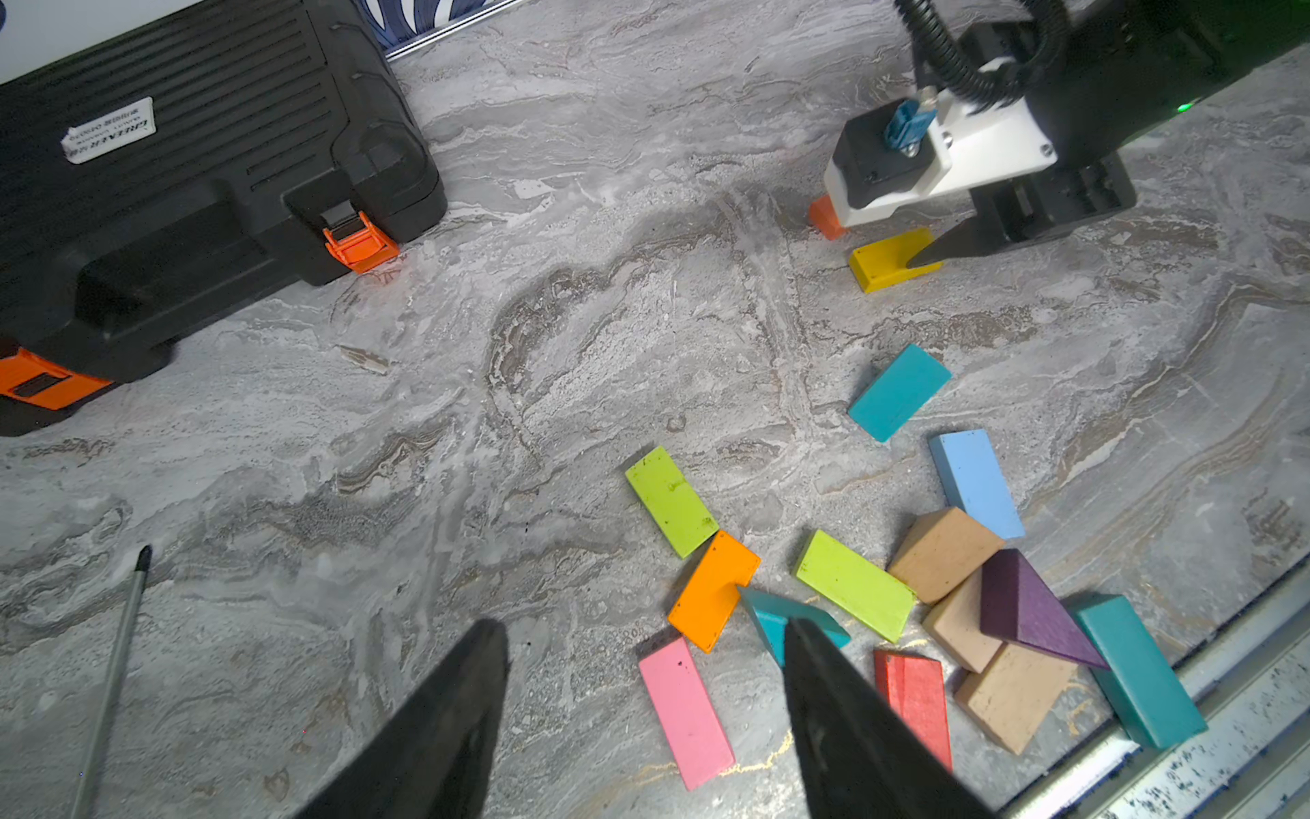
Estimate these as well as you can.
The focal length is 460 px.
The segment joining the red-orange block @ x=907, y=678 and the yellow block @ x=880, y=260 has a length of 25 centimetres.
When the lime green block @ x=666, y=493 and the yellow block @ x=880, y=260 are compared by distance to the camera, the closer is the lime green block.
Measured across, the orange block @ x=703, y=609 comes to 3 centimetres.
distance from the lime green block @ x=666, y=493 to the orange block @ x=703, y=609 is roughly 7 centimetres
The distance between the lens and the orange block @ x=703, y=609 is 26 centimetres.
